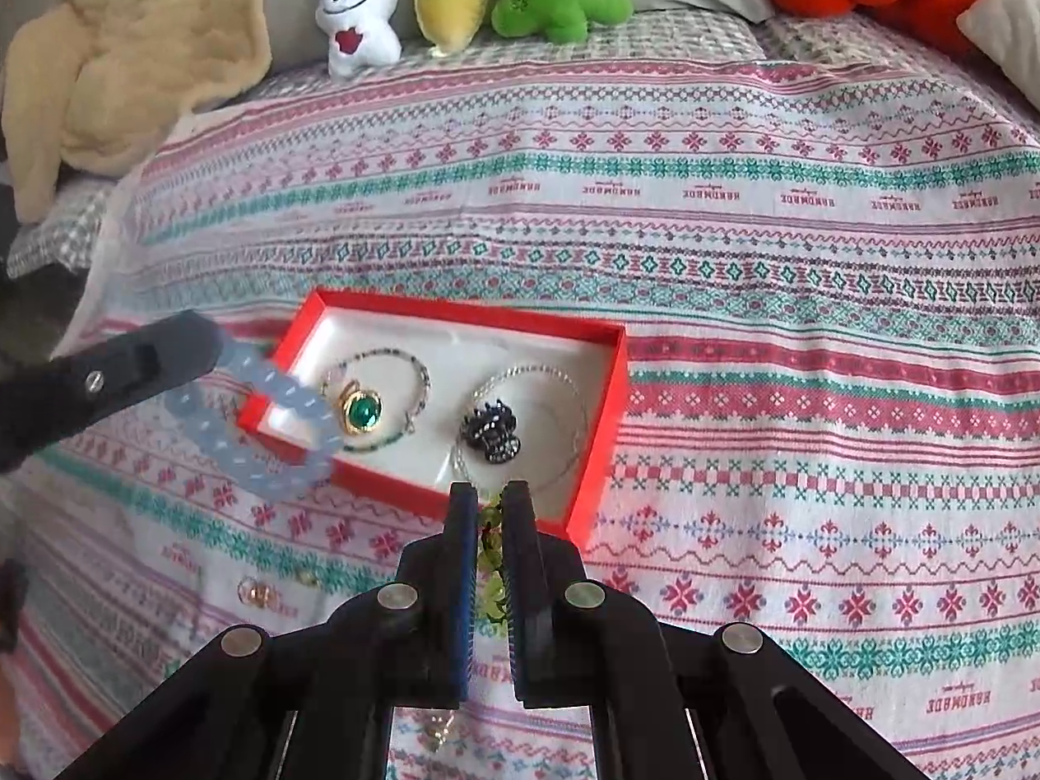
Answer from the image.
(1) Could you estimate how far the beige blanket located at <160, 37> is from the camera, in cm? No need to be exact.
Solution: 62 cm
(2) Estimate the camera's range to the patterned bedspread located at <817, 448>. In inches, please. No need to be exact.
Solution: 8 in
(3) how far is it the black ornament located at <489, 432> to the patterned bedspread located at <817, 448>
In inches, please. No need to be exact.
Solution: 6 in
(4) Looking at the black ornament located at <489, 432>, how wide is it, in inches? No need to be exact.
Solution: 1 in
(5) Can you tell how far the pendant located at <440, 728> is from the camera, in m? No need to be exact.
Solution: 0.18 m
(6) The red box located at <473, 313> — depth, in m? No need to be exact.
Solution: 0.24 m
